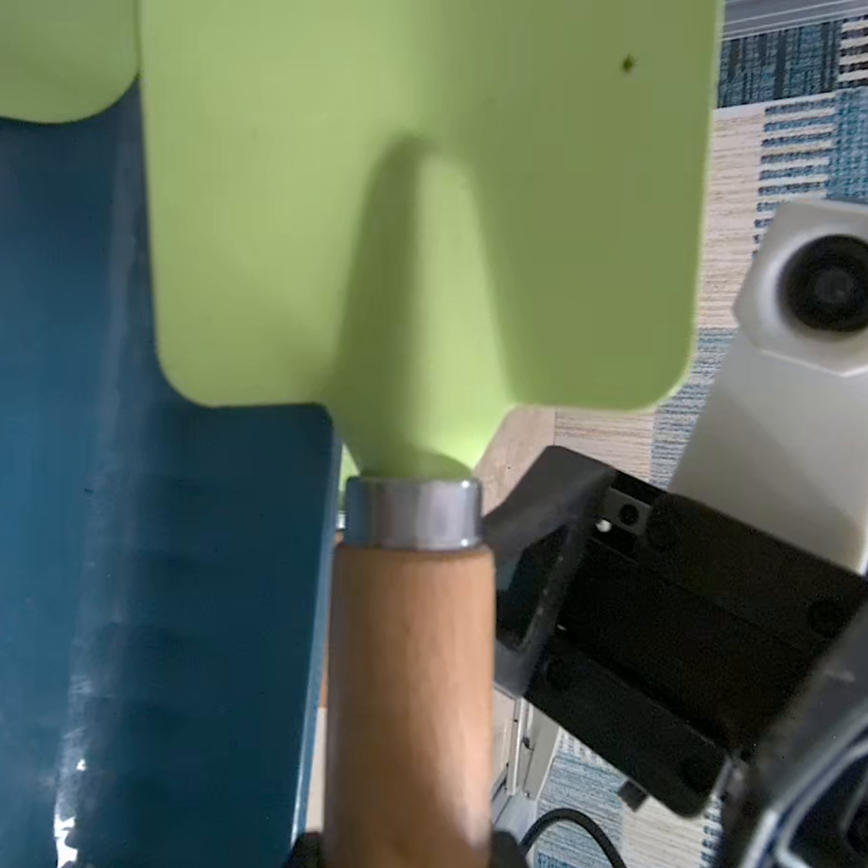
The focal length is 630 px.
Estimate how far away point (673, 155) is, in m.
0.078
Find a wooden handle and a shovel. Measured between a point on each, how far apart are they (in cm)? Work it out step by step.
Wooden handle: pixel (407, 808), depth ~ 7.5 cm
Shovel: pixel (425, 95), depth ~ 7.8 cm
Offset across the image ~ 8.0 cm
Depth offset = 7.8 - 7.5 = 0.3 cm
Straight-line distance = sqrt(offset across the image**2 + depth offset**2) = sqrt(8.0**2 + 0.3**2) = 8.0 cm
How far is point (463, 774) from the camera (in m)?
0.077
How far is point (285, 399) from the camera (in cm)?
8.7
